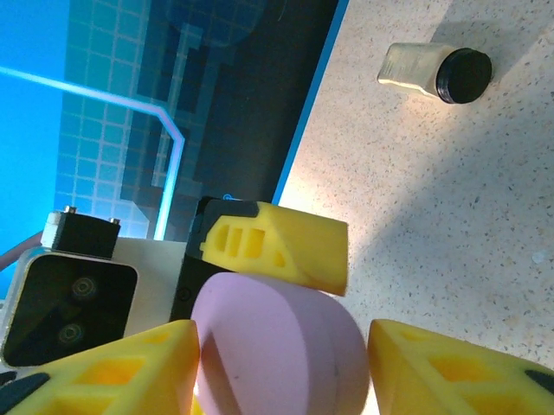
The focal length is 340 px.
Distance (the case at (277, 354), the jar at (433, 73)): 28.5 centimeters
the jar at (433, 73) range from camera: 28.0 centimeters
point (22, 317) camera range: 11.8 centimeters
